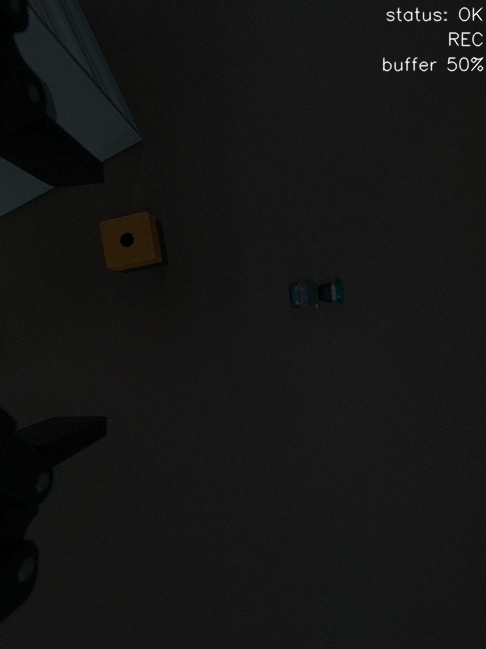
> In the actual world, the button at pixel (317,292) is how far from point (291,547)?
393 millimeters.
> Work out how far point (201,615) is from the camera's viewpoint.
622 millimeters.
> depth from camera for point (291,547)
603 millimeters.
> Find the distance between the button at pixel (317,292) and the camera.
576 millimeters.
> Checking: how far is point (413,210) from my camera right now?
583 millimeters.
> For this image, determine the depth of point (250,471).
614 millimeters.
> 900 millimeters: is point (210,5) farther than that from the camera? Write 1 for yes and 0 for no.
0
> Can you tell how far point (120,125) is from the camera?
579 millimeters.
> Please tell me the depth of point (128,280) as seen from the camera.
647 millimeters.
